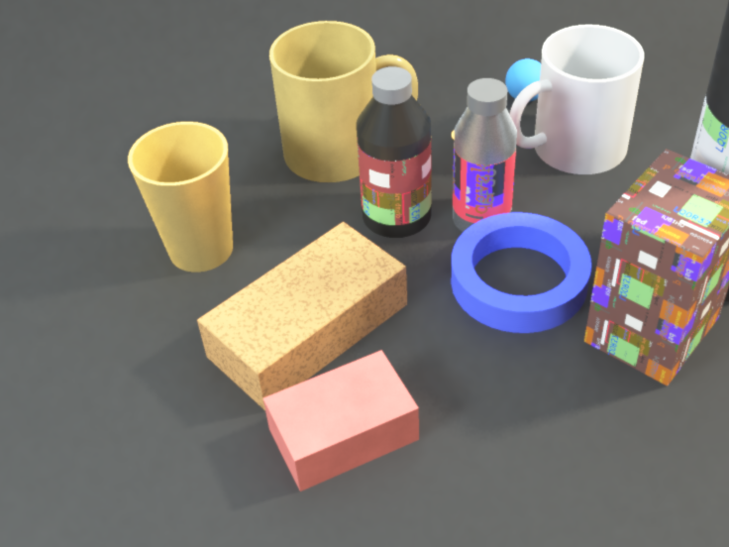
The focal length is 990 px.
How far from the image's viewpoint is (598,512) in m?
0.640

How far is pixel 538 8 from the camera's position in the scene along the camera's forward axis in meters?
1.055

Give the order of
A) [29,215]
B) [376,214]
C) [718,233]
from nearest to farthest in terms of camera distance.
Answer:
[718,233]
[376,214]
[29,215]

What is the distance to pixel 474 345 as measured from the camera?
741 millimetres

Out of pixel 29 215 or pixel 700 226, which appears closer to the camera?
pixel 700 226

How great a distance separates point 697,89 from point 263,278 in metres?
0.479

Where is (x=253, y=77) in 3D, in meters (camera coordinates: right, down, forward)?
(-0.112, -0.197, 0.994)

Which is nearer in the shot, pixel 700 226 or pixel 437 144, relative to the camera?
pixel 700 226

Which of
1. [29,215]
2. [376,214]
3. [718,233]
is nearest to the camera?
[718,233]

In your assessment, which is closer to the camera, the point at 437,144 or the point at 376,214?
the point at 376,214

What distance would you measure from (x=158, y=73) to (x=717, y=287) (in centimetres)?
59.5

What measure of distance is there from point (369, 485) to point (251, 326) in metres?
0.141

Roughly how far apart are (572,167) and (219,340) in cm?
35.7

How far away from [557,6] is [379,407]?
57.9 centimetres

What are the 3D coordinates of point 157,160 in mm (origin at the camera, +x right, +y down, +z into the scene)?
(-164, -90, 786)

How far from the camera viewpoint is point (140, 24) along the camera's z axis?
1073 millimetres

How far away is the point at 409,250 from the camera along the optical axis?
81.4cm

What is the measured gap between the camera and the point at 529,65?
36.08 inches

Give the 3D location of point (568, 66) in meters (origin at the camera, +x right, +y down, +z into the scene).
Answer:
(0.182, -0.184, 0.879)

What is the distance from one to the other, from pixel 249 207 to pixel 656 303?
0.364 m

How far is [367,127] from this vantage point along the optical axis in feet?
2.491

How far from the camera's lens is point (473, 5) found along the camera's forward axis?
1.065 metres

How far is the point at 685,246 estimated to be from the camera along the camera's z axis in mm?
617
